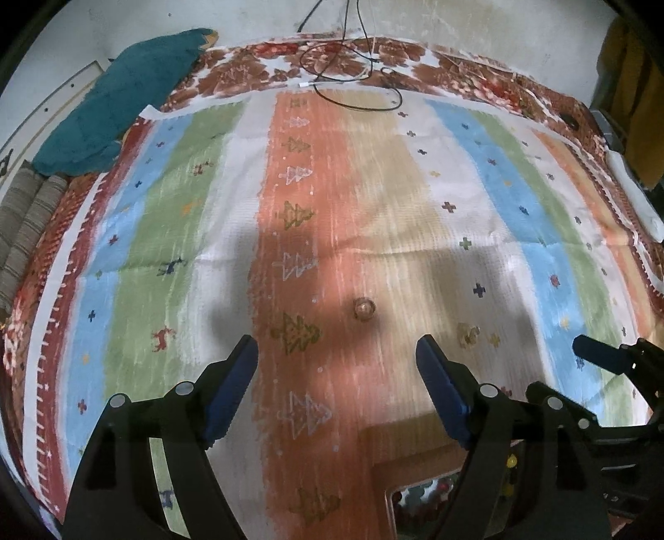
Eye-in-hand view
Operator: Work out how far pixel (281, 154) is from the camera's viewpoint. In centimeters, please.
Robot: 31.9 cm or so.
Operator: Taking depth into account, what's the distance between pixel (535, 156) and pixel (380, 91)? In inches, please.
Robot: About 14.7 in, straight-line.
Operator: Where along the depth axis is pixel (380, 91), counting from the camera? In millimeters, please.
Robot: 439 mm.
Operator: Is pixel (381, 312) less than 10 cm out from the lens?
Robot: Nope.
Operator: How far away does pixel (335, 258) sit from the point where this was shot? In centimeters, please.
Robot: 24.8 cm.
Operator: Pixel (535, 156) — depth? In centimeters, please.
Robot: 39.3 cm.
